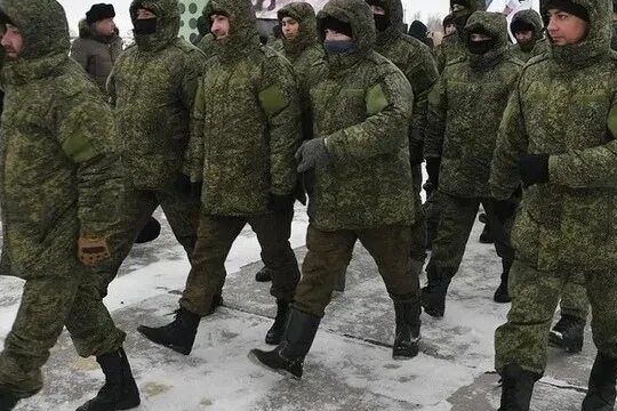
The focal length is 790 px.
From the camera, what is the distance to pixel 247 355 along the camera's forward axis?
165 inches

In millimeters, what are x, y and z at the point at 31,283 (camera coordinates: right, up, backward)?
(-1071, -299, -3079)

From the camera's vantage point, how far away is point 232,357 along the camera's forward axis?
417 centimetres

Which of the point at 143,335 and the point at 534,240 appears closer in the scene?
the point at 534,240

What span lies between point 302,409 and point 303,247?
294 centimetres

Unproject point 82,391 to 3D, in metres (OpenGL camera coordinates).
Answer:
(-1.04, -0.85, -3.72)

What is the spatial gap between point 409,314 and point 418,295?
0.37 feet

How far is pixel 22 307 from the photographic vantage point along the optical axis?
3.08m

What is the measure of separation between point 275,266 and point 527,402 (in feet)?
5.02

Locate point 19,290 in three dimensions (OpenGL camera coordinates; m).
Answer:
(-1.85, -0.54, -5.10)

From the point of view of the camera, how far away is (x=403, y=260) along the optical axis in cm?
409

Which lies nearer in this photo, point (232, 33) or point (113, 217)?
point (113, 217)

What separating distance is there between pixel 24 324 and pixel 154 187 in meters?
1.51

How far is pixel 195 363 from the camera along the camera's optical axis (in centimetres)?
408

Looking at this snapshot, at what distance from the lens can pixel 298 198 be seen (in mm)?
4217

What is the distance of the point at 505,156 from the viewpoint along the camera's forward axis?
3.50 metres

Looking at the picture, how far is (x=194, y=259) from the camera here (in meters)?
4.16

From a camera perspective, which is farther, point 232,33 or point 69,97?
point 232,33

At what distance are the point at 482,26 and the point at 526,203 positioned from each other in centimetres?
180

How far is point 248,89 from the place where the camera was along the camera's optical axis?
3982 mm

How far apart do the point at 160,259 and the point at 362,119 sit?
2699 mm
